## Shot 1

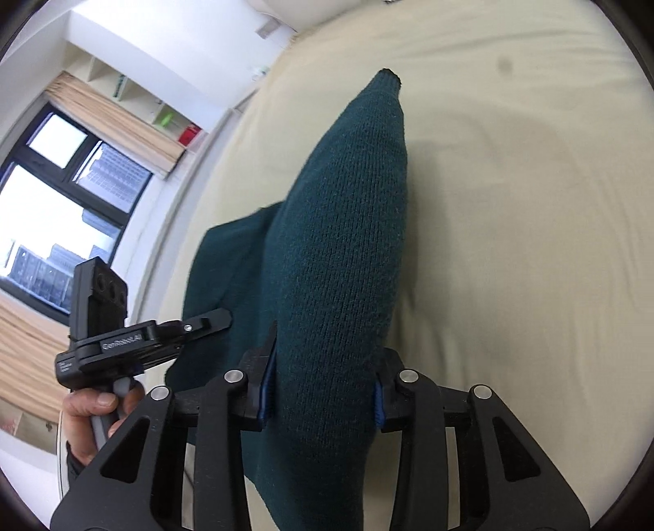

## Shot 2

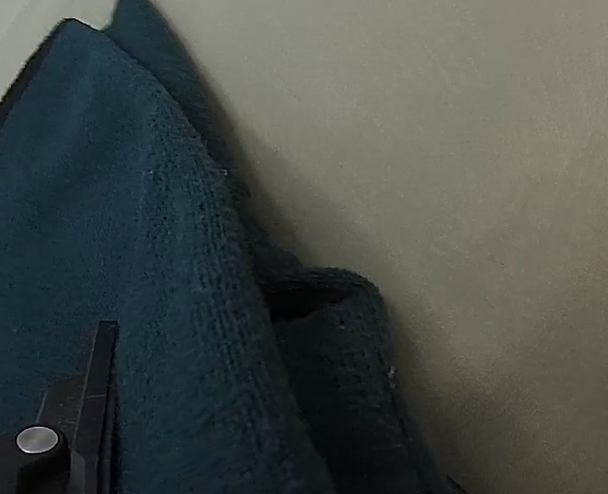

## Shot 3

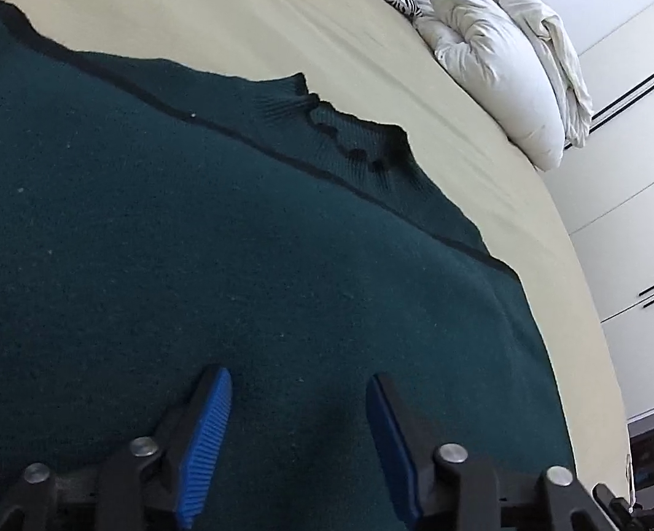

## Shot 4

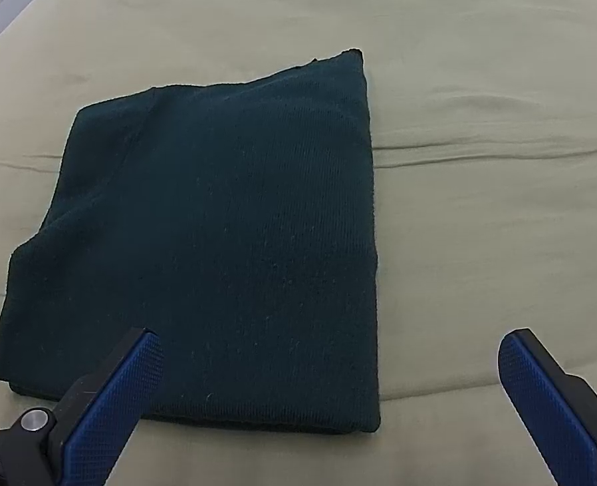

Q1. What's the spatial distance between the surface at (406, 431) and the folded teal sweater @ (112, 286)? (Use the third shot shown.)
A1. ~0.089 m

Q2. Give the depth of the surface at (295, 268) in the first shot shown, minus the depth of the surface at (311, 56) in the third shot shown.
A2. -0.235 m

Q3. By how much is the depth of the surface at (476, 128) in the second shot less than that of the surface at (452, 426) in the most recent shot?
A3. 0.091 m

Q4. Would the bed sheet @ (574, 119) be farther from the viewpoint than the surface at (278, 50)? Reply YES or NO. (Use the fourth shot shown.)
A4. NO

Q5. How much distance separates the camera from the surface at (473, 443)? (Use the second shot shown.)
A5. ~0.095 m

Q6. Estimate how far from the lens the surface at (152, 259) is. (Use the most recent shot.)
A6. ~0.254 m

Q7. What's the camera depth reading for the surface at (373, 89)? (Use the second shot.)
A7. ~0.126 m

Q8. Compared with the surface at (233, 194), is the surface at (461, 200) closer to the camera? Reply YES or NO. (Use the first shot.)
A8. YES

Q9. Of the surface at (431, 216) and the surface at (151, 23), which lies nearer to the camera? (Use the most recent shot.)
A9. The surface at (431, 216)

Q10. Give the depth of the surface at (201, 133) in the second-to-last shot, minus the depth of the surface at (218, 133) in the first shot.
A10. -1.376 m

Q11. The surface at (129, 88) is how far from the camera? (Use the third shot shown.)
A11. ~0.130 m

